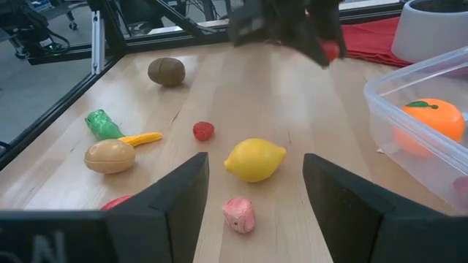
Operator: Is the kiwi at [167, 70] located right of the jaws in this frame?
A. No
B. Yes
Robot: A
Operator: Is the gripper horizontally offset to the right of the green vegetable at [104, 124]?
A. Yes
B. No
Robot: A
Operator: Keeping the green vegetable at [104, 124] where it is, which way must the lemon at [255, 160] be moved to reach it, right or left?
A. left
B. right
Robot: A
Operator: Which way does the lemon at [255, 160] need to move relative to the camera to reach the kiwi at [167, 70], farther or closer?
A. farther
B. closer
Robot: A
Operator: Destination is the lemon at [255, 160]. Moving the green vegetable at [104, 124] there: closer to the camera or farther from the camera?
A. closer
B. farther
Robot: A
